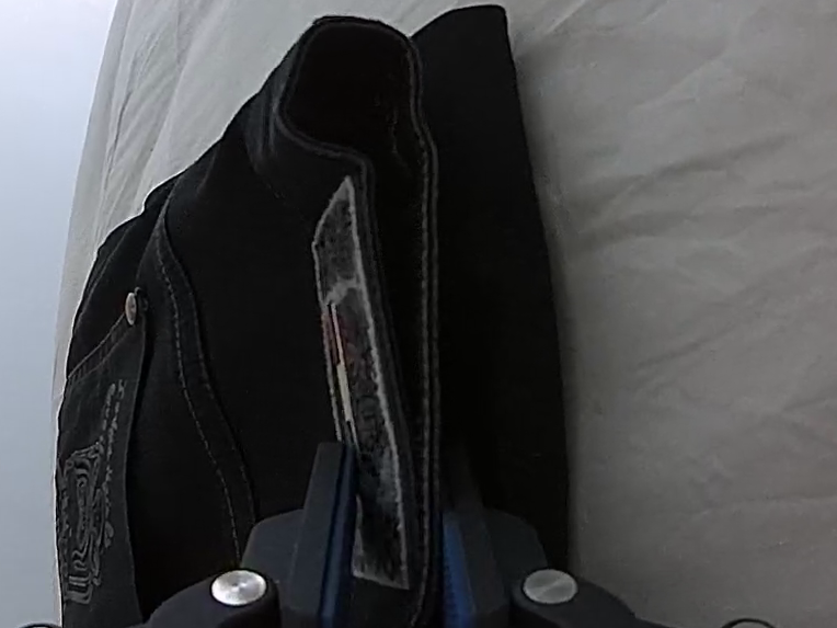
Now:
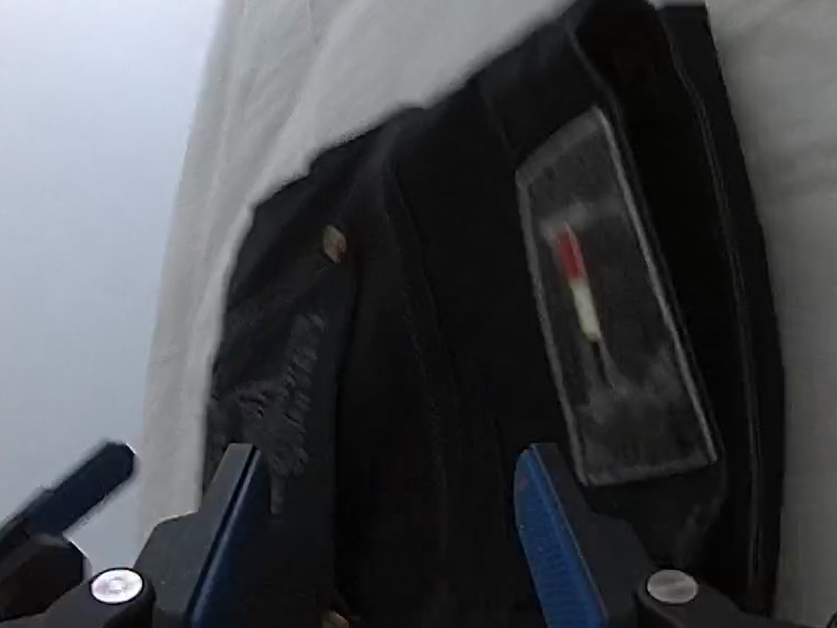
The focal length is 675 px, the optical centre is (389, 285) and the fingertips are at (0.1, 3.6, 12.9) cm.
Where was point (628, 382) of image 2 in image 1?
[368, 477]
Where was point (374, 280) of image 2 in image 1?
[158, 349]
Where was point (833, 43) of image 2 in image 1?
[653, 41]
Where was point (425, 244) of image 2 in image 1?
[208, 314]
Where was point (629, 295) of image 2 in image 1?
[365, 382]
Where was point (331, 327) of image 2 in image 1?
[128, 397]
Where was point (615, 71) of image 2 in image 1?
[372, 118]
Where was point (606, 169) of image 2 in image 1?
[343, 242]
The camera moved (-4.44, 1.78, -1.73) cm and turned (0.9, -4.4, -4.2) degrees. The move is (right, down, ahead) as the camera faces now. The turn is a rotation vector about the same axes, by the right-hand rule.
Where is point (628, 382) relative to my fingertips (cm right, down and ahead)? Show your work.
In image 1: (368, 477)
Lens distortion: small
Corrected for the turn = (368, 477) rotated by (-0.9, 4.4, 4.2) degrees = (405, 488)
Shift in x = 405 − 628 = -223 px
Pixels from centre = 405 − 389 = 16 px
Depth = (focal length × move right − pixels from centre × move ahead) / shift = (675 × (-4.44) − 16 × (-1.73)) / (-223) = (-2997 − (-27.68)) / (-223) = -2969.32 / (-223) = 13.3 cm
Right of the camera ≈ 5.0 cm
Down from the camera ≈ 2.0 cm
Offset = (right, down, depth) − fingertips = (5.0, 2.0, 13.3) − (0.1, 3.6, 12.9) = (4.9, -1.6, 0.4) cm
Between the fingers? maybe
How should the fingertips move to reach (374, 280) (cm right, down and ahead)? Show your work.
In image 1: (158, 349)
Lens distortion: small
Corrected for the turn = (158, 349) rotated by (-0.9, 4.4, 4.2) degrees = (210, 343)
Shift in x = 210 − 374 = -164 px
Pixels from centre = 210 − 389 = -179 px
Depth = (focal length × move right − pixels from centre × move ahead) / shift = (675 × (-4.44) − (-179) × (-1.73)) / (-164) = (-2997 − 309.67) / (-164) = -3306.67 / (-164) = 20.2 cm
Right of the camera = (x − centre x) × depth / focal length = (374 − 389) × 20.2 / 675 = -0.4 cm
Down from the camera = (y − centre y) × depth / focal length = (280 − 285) × 20.2 / 675 = -0.1 cm
Offset = (right, down, depth) − fingertips = (-0.4, -0.1, 20.2) − (0.1, 3.6, 12.9) = (-0.5, -3.7, 7.3) cm
Between the fingers? no
